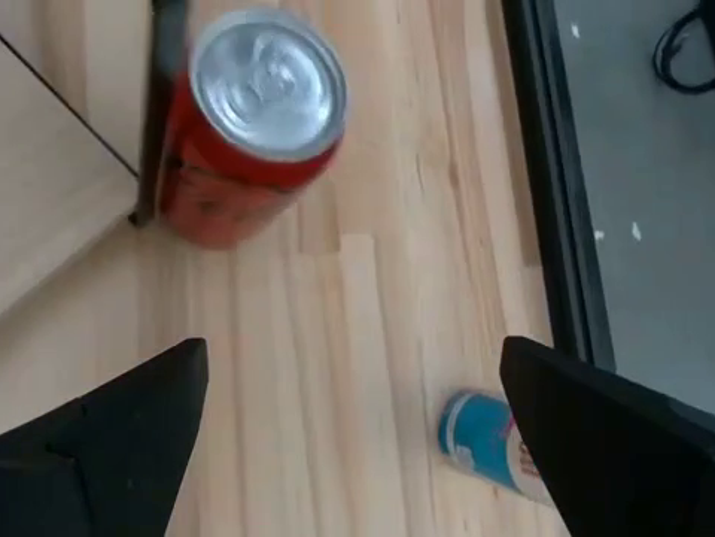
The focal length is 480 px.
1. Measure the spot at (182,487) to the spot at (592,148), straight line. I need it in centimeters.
172.0 centimeters
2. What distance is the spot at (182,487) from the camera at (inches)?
9.4 inches
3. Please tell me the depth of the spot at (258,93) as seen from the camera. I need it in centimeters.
15.8 centimeters
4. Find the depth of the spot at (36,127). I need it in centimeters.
19.6 centimeters
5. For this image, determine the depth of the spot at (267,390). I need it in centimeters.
26.4 centimeters
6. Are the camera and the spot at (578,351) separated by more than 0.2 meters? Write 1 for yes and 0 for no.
1
